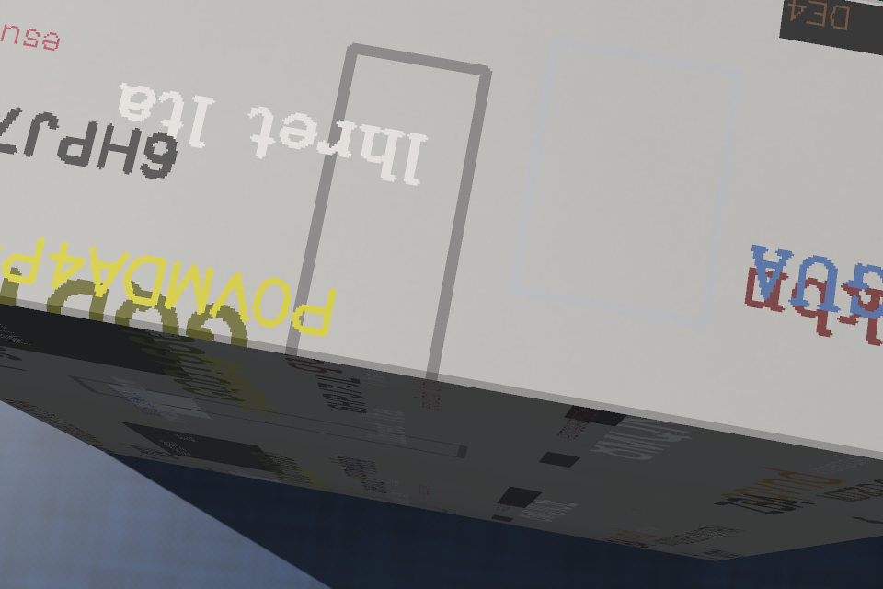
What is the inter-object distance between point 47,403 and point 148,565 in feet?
0.368

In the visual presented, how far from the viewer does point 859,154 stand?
0.171 m

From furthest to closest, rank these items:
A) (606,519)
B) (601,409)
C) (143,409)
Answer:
(606,519) → (143,409) → (601,409)

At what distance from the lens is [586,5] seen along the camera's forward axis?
17.5 cm

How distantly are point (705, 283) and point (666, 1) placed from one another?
1.46 inches

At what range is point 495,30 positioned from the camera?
6.85 inches

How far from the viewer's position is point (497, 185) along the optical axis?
170 mm

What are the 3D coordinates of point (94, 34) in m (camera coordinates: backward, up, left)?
(-0.173, 0.033, 0.044)

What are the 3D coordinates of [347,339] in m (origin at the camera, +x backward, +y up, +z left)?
(-0.165, -0.005, 0.011)

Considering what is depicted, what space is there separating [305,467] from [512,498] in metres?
0.049

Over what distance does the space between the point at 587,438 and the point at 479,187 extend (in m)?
0.042

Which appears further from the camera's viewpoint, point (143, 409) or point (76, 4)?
point (143, 409)

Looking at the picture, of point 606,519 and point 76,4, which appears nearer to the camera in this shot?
point 76,4

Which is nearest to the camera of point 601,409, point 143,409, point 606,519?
point 601,409

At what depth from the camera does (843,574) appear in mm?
379

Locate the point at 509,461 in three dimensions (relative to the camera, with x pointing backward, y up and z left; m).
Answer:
(-0.233, -0.028, -0.011)

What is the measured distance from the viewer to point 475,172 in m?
0.170

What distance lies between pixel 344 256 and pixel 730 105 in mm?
52

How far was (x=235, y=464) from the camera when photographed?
0.344 metres

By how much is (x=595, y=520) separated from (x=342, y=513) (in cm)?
8.9

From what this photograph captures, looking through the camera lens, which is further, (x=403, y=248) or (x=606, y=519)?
(x=606, y=519)

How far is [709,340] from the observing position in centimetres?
16.6

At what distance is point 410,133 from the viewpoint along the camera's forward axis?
17.1 centimetres
